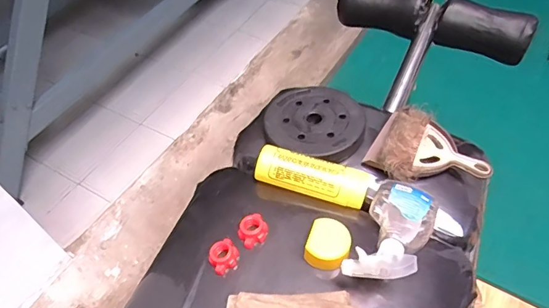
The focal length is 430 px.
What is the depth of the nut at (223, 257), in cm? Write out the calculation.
Edge pixels: (216, 241), (233, 269)
Actual span ≈ 4.7 cm
Apparent span = sqrt((233 - 216)^2 + (269 - 241)^2) = 33 px
Distance = focal length * actual span / apparent span = 430 * 4.7 / 33 = 61.2 cm
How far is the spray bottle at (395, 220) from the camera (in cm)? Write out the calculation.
Edge pixels: (412, 186), (373, 278)
Actual span ≈ 14.6 cm
Apparent span = sqrt((412 - 373)^2 + (278 - 186)^2) = 100 px
Distance = focal length * actual span / apparent span = 430 * 14.6 / 100 = 62.8 cm
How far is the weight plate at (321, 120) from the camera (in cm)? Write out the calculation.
Edge pixels: (263, 124), (365, 124)
Actual span ≈ 18.9 cm
Apparent span = 365 - 263 = 102 px
Distance = focal length * actual span / apparent span = 430 * 18.9 / 102 = 79.7 cm
